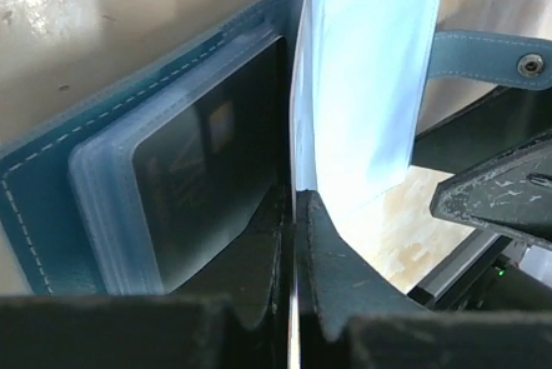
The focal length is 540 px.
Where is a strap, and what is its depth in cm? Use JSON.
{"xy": [516, 61], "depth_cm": 19.4}
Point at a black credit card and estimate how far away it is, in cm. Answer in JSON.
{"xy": [211, 158], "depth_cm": 13.3}
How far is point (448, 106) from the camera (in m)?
0.257
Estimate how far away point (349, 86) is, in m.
0.172
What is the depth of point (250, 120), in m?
0.143
